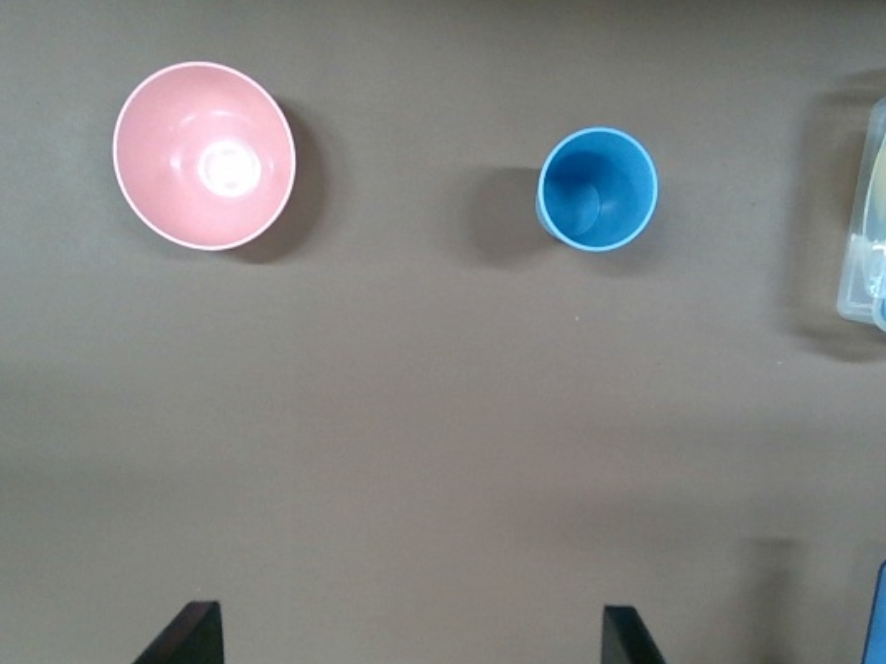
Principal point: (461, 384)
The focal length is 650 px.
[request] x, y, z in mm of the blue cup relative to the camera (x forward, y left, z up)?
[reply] 545, -114, 157
